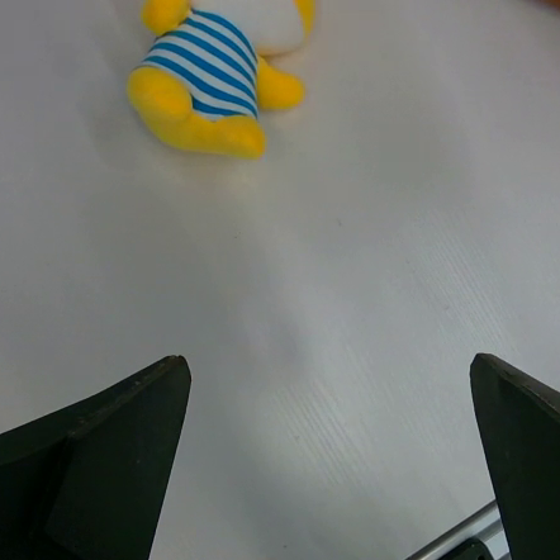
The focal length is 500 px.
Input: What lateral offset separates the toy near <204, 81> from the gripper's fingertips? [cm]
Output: Left: 8.4 cm
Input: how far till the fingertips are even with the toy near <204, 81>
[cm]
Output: About 24.4 cm
